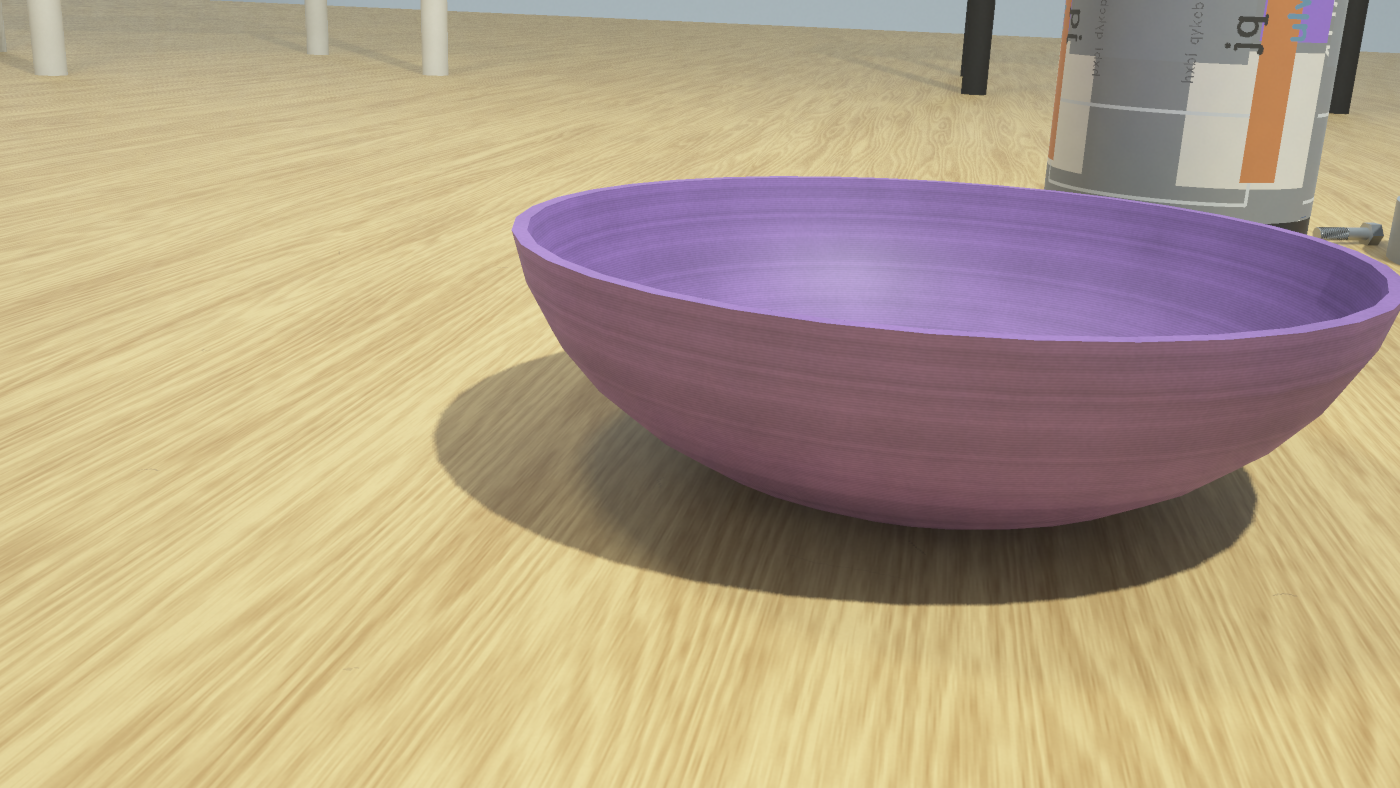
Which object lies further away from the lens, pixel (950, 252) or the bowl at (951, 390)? pixel (950, 252)
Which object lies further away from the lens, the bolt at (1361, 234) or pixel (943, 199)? the bolt at (1361, 234)
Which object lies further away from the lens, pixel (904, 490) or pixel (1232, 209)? pixel (1232, 209)
